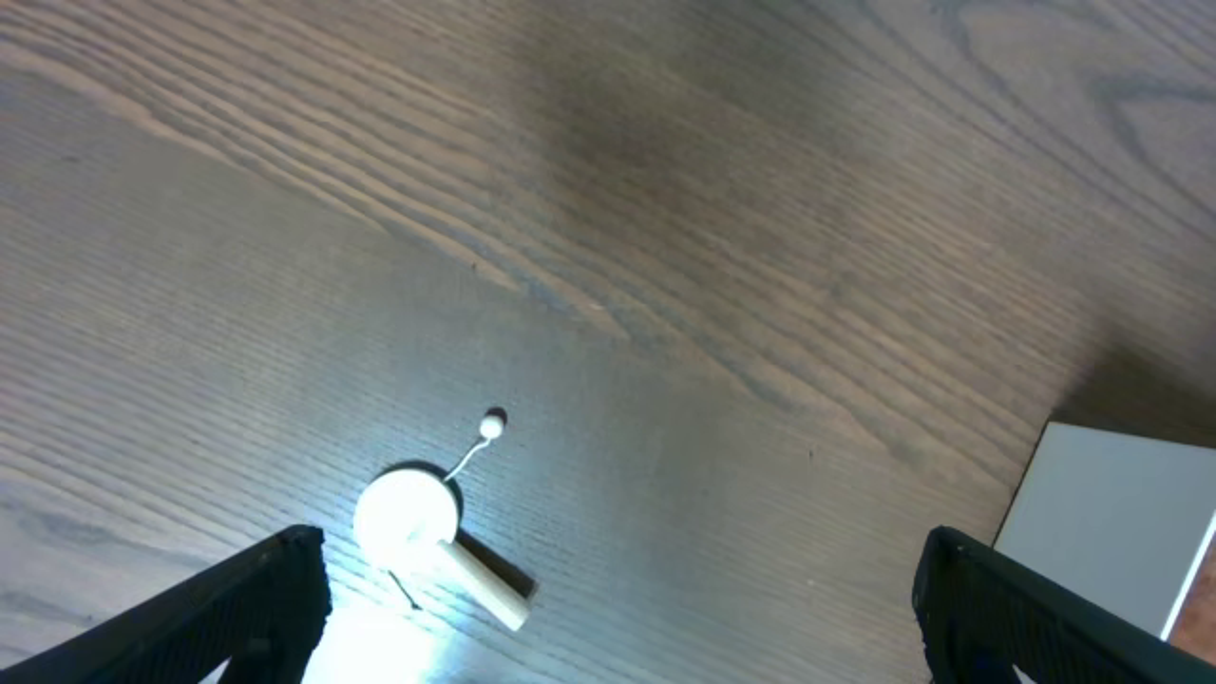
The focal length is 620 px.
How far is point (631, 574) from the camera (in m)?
0.33
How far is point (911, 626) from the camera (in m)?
0.35
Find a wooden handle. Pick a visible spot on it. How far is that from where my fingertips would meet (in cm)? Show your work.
Where the fingertips would meet: at (606, 562), depth ≈ 9.5 cm
Wooden handle: at (500, 599), depth ≈ 30.7 cm
Forward = object depth − fingertip depth = 30.7 − 9.5 = 21.2 cm
Right of the fingertips ≈ -5.5 cm
Down from the fingertips ≈ 9.4 cm
Straight-line distance = √(forward² + right² + down²) = √(21.2² + (-5.5)² + 9.4²) = 23.8 cm
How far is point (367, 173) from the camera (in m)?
0.31
